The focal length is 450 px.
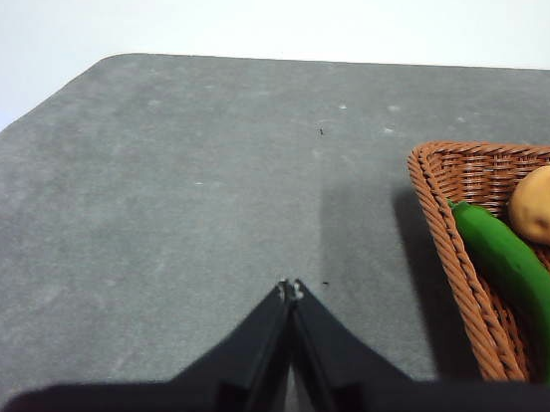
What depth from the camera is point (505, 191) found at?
13.72 inches

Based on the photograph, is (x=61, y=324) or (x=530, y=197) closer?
(x=61, y=324)

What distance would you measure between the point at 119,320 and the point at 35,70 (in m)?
0.642

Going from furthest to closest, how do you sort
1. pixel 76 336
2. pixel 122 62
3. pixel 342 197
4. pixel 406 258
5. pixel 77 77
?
pixel 122 62
pixel 77 77
pixel 342 197
pixel 406 258
pixel 76 336

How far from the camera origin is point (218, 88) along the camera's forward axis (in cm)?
62.4

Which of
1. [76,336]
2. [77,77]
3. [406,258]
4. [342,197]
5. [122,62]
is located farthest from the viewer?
[122,62]

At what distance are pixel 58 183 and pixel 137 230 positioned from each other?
109 mm

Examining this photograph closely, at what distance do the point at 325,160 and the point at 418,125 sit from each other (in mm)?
151

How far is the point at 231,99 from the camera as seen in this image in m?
0.591

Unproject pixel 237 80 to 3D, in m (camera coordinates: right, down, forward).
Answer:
(-0.054, -0.182, 0.654)

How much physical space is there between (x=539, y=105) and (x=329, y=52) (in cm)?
32.2

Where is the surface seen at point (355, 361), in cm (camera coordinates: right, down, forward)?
(1.5, 2.9, 8.5)

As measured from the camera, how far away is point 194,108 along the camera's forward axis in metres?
0.559

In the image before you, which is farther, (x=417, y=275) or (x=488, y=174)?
(x=488, y=174)

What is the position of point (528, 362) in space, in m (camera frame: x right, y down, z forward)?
(0.136, 0.084, 0.239)

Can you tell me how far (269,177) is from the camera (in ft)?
1.393

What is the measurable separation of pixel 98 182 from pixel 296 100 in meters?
0.286

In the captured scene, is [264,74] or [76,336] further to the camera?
[264,74]

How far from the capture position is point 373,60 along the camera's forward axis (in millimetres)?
739

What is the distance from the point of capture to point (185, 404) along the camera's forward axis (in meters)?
0.054

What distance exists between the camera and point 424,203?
0.281 m

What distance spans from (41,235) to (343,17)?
0.555 meters

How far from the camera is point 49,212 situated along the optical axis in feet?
1.222
